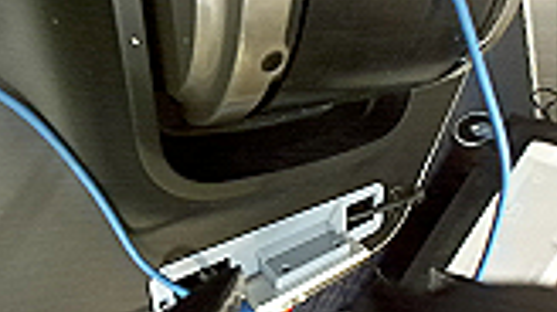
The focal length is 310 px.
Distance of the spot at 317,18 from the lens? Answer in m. 0.095 metres
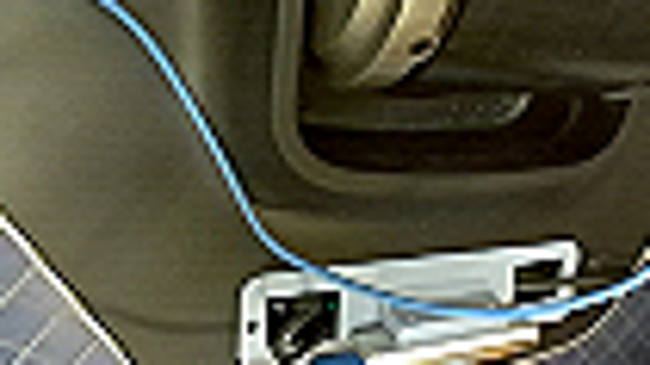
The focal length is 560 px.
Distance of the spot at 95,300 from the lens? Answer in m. 0.232 metres
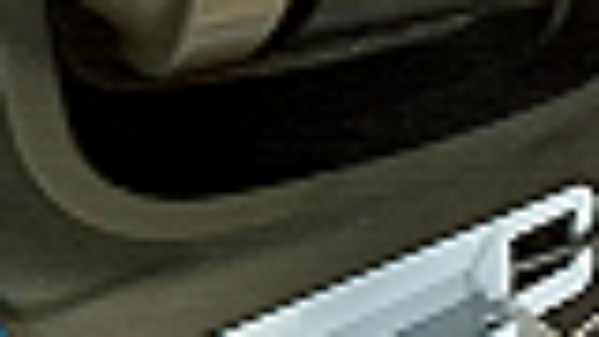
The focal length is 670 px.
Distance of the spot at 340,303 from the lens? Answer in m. 0.223 metres
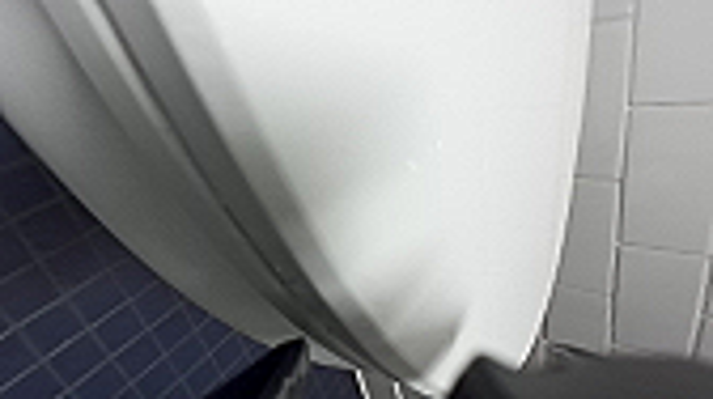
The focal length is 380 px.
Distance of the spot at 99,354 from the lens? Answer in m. 0.482 metres
